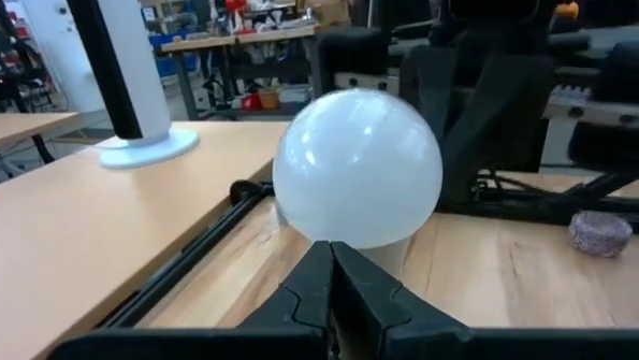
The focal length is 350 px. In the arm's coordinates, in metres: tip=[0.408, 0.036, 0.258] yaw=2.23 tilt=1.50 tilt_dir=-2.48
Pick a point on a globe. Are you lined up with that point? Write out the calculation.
Globe: pixel (358, 166)
Spot straight below the gripper: (330, 256)
Gap right in the image ~ 0.010 m
Gap up in the image ~ 0.008 m
Image right, in the arm's axes = (cos(yaw), sin(yaw)) = (cos(2.23), sin(2.23)) = (-0.612, 0.790)
Image up, in the arm's axes = (-sin(yaw), cos(yaw)) = (-0.790, -0.612)
Move = gap right * image right + gap up * image up = 0.010 * (-0.612, 0.790) + 0.008 * (-0.790, -0.612) = (-0.012, 0.003) m
New position = tip + move = (0.408, 0.036) + (-0.012, 0.003) = (0.396, 0.039) m
Distance to move = sqrt((-0.012)**2 + 0.003**2) = 0.012 m
Lined up (within 0.02 m)? 0.012 < 0.02, so yes
